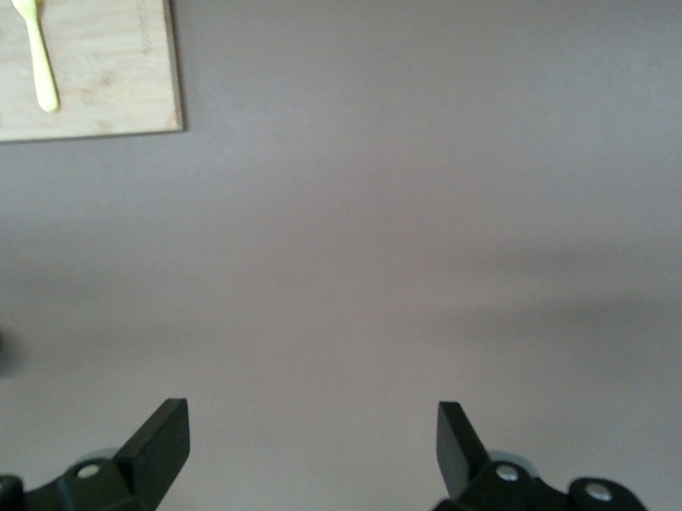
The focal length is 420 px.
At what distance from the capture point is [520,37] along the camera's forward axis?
1.530ft

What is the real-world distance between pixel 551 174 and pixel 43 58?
62.4 cm

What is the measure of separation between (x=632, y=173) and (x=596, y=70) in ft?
0.407

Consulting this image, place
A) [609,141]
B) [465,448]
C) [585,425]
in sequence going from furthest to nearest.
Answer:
[585,425]
[609,141]
[465,448]

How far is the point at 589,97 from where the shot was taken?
47.1 centimetres

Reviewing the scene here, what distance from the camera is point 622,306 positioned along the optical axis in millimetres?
511

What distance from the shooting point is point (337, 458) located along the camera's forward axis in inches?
23.46

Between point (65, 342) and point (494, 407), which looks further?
point (65, 342)

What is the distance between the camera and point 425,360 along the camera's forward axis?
0.553 metres

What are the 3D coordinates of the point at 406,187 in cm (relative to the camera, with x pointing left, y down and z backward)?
(-7.9, -8.3, -51.2)

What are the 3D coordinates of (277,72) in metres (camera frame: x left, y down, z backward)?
(0.076, -0.218, -0.502)

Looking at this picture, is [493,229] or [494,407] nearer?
[493,229]

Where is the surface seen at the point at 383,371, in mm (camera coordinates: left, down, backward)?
(-56, 155, -562)

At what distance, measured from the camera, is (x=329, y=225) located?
0.531m

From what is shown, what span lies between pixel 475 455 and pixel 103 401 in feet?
2.148

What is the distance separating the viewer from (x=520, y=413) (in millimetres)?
553

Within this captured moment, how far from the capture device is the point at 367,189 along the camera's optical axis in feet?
1.698

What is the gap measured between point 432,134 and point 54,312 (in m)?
0.569

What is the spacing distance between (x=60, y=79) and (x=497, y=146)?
21.09 inches

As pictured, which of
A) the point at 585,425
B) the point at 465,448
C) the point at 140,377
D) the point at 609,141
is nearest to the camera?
the point at 465,448

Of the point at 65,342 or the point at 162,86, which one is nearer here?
the point at 162,86

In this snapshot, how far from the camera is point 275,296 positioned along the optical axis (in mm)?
558

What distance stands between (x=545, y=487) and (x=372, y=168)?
44.1cm
